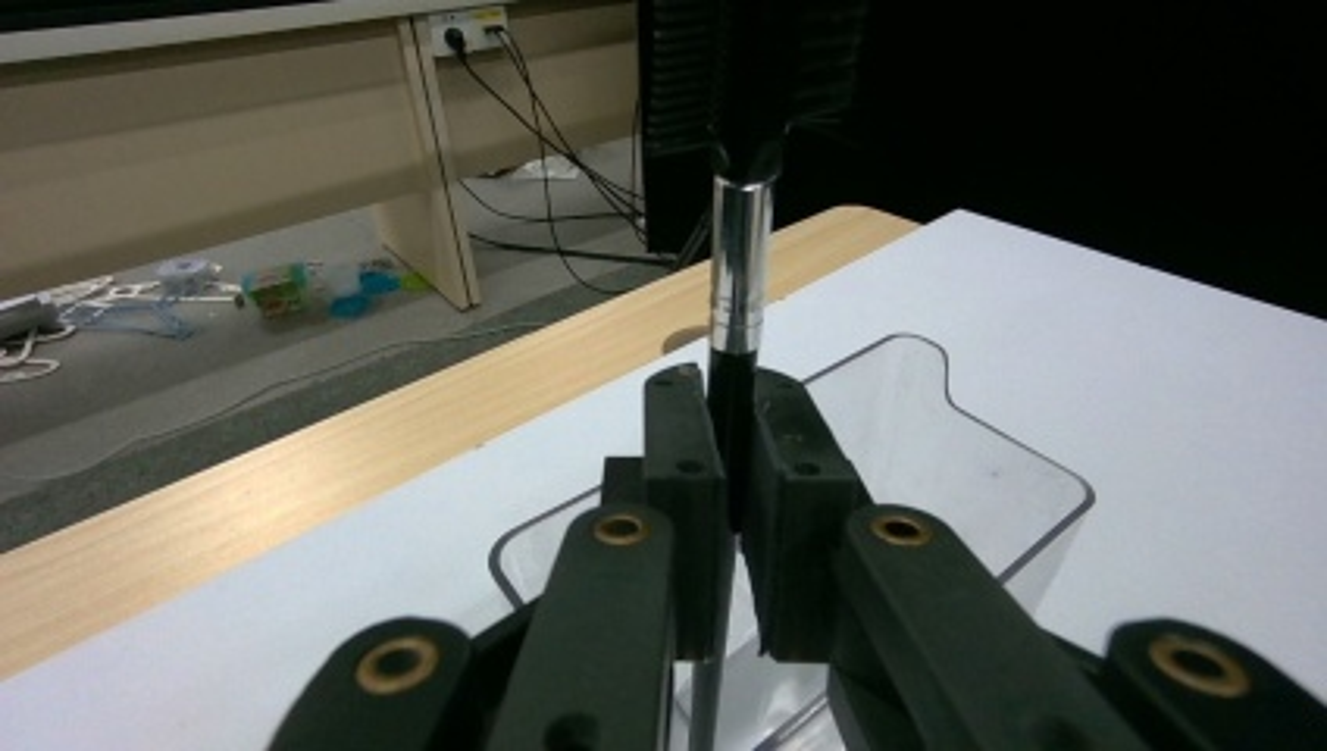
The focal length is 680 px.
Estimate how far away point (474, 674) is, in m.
0.06
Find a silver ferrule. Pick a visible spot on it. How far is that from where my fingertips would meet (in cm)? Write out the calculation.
Where the fingertips would meet: pixel (721, 421), depth: about 11.4 cm
Silver ferrule: pixel (743, 208), depth: about 8.4 cm
Forward = object depth - fingertip depth = 8.4 - 11.4 = -3.0 cm
Right of the fingertips: about 0.0 cm
Down from the fingertips: about -2.8 cm
Distance = sqrt(forward^2 + right^2 + down^2) = sqrt((-3.0)^2 + 0.0^2 + (-2.8)^2) = 4.1 cm
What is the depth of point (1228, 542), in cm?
25.5
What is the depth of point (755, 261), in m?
0.09
